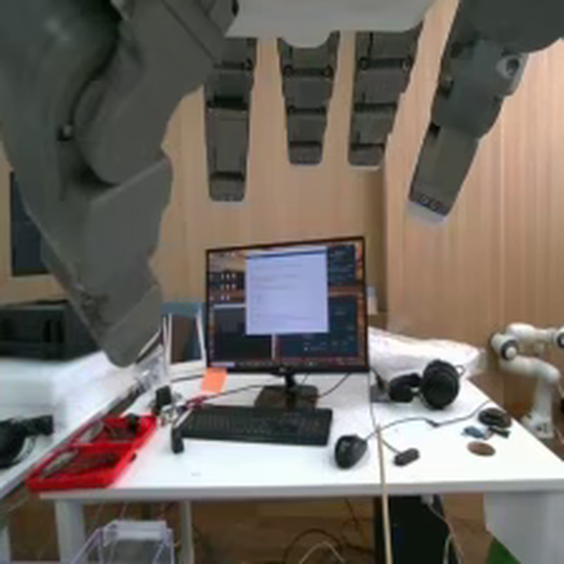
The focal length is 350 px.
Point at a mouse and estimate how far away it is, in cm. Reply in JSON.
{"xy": [348, 449], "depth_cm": 79.4}
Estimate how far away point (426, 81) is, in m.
2.520
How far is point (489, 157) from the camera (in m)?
2.542
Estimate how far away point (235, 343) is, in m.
1.157
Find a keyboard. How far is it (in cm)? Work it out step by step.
Location: (273, 426)
Edge pixels: (182, 423), (328, 427)
Size in pixels = sqrt((328 - 182)**2 + (427 - 423)**2) = 146 px
Physical size ~ 42.5 cm
Distance from the camera = focal length * physical size / size in pixels = 350 * 42.5 / 146 = 101.9 cm
